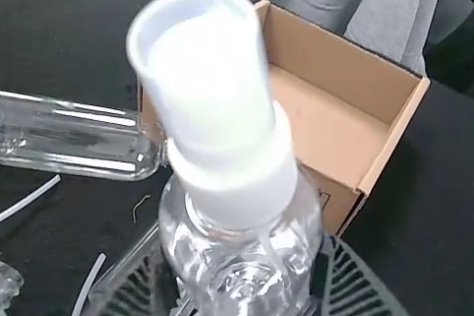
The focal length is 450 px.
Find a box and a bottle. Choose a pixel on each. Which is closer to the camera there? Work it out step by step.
Box: pixel (350, 102), depth ≈ 38.2 cm
Bottle: pixel (42, 133), depth ≈ 25.5 cm
Depths: 25.5 < 38.2
Closer to the camera: bottle
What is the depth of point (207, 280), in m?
0.11
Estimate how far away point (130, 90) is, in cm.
33.4
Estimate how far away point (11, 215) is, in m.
0.24
